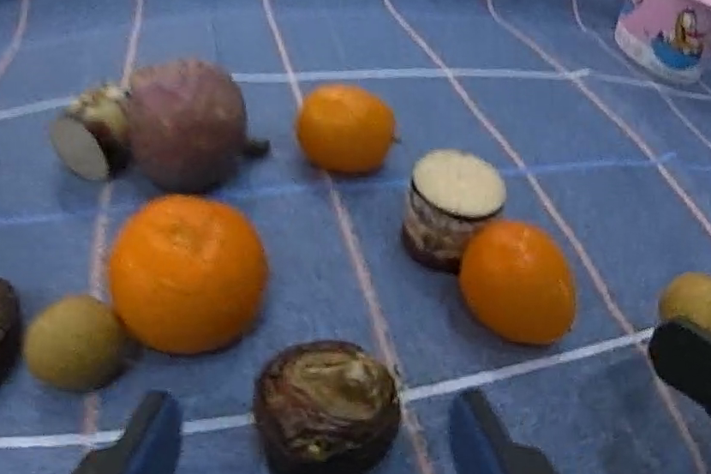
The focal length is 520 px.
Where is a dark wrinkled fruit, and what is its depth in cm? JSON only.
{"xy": [327, 410], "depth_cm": 11.9}
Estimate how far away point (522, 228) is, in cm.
15.1
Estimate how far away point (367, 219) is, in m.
0.19
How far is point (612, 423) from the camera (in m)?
0.14
